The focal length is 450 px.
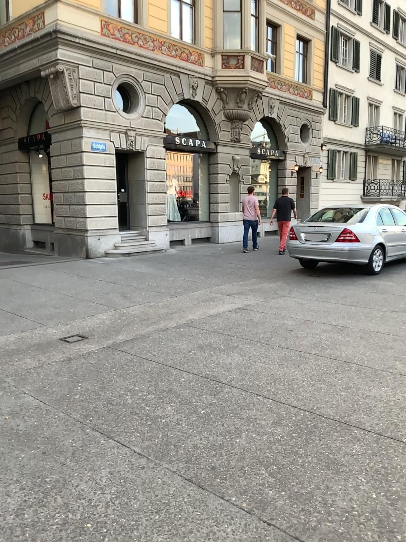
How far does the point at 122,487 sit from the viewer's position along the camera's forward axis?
236 centimetres

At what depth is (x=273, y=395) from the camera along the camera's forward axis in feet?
11.2

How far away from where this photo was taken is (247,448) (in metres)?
2.69

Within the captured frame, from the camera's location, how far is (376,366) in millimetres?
3945

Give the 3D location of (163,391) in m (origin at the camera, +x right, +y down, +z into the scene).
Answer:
(-0.32, 0.96, 3.54)

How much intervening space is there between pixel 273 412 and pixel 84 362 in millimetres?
1929

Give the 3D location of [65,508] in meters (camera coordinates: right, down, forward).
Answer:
(-0.68, 1.17, 2.22)

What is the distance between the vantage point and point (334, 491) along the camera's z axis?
229 centimetres

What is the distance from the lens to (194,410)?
3.20 m

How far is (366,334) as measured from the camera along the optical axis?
483 cm

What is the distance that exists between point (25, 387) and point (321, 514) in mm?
2549

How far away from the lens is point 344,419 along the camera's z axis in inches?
119

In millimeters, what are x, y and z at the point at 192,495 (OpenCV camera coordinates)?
(-58, 1140, 2279)

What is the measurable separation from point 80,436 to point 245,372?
5.09 ft

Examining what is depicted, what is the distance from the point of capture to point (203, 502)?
2.23 meters
